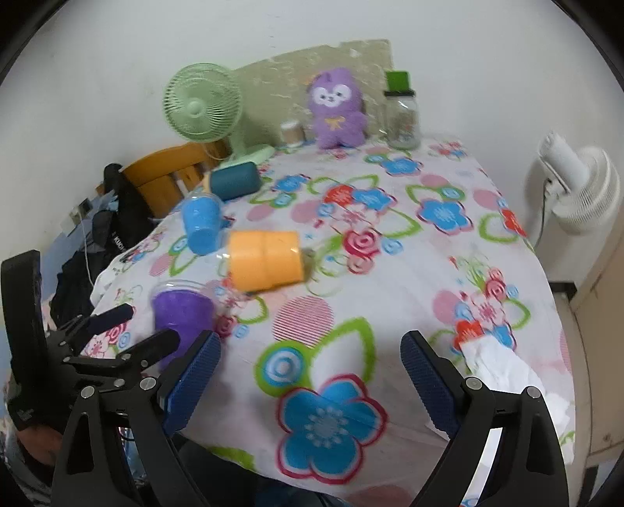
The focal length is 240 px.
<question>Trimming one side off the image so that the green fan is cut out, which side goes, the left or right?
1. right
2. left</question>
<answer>2</answer>
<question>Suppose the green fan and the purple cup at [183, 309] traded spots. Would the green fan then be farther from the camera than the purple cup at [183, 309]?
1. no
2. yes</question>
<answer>1</answer>
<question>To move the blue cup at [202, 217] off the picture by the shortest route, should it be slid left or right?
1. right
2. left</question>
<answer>2</answer>
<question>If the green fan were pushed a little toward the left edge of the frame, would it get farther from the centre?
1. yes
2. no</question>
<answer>1</answer>
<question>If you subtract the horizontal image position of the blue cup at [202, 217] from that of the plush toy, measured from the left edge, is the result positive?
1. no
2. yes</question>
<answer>2</answer>
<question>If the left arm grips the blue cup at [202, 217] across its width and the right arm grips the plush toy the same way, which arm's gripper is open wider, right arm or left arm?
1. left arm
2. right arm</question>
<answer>2</answer>
